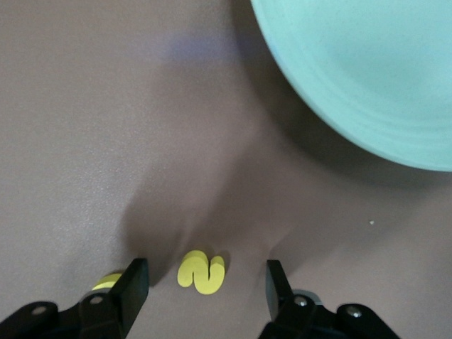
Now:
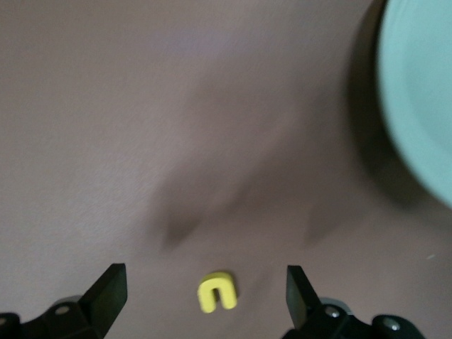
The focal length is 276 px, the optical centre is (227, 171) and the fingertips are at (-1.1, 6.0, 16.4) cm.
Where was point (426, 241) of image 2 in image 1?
[363, 205]
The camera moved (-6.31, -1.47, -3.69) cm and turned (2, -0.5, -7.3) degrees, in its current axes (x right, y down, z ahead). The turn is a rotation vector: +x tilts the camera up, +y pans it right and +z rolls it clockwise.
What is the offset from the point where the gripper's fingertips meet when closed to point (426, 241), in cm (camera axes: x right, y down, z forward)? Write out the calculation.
In image 1: (363, 205)
Lens distortion: small
Without the rotation = (363, 205) rotated by (-2, 0.5, 7.3) degrees = (361, 232)
Disparity in x = 361 - 426 = -65 px
Pixels from centre = 361 - 227 = 134 px
Depth = (focal length · move right - pixels from centre · move ahead) / disparity = (276 · (-6.31) - 134 · (-3.69)) / (-65) = (-1741.56 - (-494.46)) / (-65) = -1247.1 / (-65) = 19.2 cm
Right of the camera ≈ 14.1 cm
Down from the camera ≈ 4.9 cm
From the fingertips = (right, down, depth) - fingertips = (14.1, 4.9, 19.2) - (-1.1, 6.0, 16.4) = (15.2, -1.1, 2.8) cm
Would the fingertips close on that exact spot? no
